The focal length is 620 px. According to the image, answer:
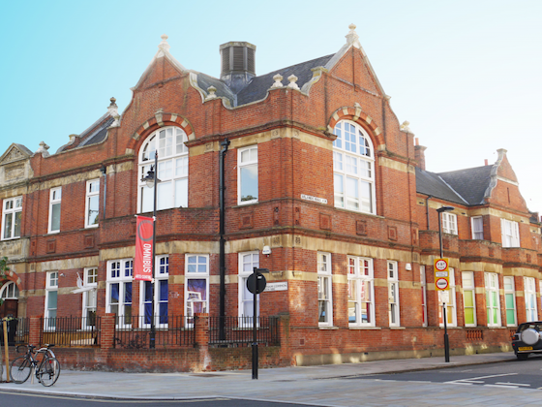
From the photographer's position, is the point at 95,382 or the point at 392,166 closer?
the point at 95,382

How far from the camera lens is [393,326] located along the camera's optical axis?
83.1 ft

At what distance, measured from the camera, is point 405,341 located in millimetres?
25667

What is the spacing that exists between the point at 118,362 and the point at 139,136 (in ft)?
32.7

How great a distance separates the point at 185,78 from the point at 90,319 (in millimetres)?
10976

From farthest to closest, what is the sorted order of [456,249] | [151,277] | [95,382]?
[456,249] → [151,277] → [95,382]

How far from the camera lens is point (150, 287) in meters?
23.0

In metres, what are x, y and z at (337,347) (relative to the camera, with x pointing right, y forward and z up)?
(2.42, 22.64, -5.24)

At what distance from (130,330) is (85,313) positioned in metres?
6.06

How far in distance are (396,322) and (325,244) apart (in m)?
5.44

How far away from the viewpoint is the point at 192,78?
24.8 m

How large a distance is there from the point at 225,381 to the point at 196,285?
23.2 ft

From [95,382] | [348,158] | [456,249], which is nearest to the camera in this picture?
[95,382]

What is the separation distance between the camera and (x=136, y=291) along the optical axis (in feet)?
75.5

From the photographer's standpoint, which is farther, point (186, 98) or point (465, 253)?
point (465, 253)

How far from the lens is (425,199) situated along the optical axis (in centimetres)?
3284

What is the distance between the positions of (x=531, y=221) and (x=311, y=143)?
24.2m

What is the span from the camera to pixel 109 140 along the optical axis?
27034mm

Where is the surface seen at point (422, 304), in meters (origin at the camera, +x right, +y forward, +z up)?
(7.18, 29.39, -4.80)

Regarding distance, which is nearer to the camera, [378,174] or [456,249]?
[378,174]

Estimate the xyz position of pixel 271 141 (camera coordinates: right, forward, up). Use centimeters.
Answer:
(2, 2261, 223)

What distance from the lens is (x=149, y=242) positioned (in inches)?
850

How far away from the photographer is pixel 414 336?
26205 millimetres
